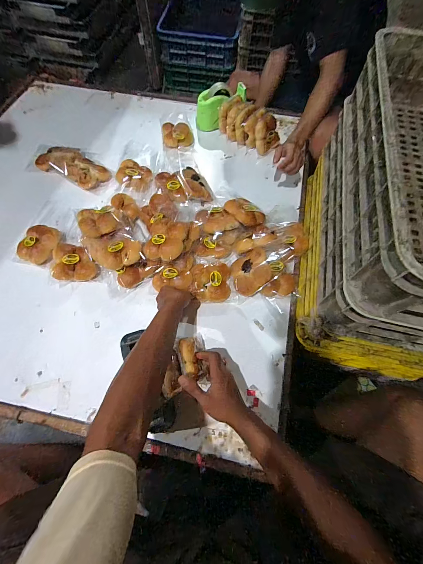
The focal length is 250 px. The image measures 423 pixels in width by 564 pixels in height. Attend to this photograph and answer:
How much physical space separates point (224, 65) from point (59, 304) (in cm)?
151.8

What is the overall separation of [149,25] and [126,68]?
285 millimetres

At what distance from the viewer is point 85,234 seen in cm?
63.1

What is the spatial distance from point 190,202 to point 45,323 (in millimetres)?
512

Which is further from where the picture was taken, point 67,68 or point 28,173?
point 67,68

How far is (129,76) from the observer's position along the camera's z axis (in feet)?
5.142

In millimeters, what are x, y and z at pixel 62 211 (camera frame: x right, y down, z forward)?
(-449, -211, 767)

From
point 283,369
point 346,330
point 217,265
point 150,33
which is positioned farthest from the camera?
point 150,33

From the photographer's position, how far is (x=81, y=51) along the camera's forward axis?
4.813ft

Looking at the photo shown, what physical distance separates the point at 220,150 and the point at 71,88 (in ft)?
2.521

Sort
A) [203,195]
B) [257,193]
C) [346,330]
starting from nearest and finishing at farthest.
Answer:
1. [346,330]
2. [203,195]
3. [257,193]

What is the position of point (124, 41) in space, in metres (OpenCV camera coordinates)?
(-0.498, -1.380, 1.462)

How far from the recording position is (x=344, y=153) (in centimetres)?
56.6

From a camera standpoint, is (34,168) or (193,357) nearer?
(193,357)

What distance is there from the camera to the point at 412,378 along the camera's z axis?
27.74 inches

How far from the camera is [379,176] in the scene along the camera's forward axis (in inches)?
15.19

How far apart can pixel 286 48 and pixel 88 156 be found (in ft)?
2.831

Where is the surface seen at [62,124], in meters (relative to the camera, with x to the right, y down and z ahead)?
(-0.567, -0.600, 0.968)

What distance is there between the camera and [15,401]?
56.4 cm

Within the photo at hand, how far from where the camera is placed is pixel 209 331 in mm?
657

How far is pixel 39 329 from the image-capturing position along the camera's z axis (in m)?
0.640

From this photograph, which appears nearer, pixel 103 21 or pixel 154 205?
pixel 154 205

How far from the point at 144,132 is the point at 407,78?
793 mm
